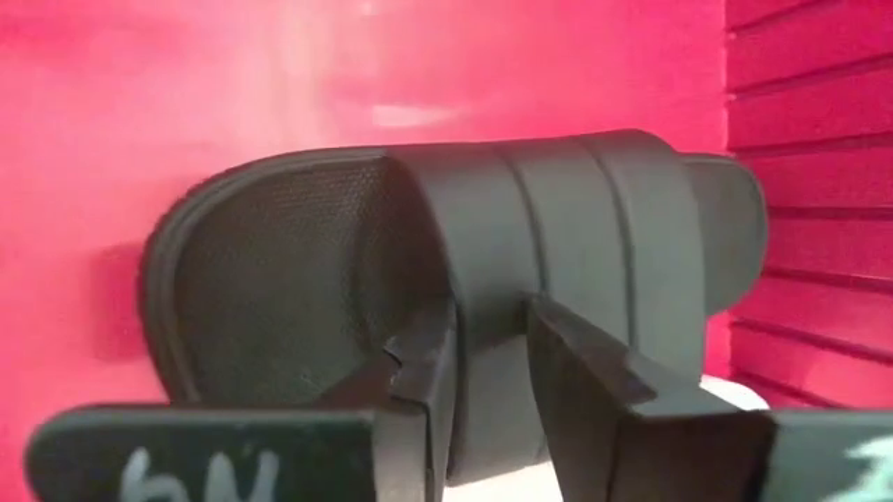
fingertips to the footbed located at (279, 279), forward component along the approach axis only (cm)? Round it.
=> ~2cm
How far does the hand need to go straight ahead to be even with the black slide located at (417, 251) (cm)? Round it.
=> ~1cm
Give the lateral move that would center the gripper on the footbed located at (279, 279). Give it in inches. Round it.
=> 2in left
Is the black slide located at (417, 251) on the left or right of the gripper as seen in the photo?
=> left
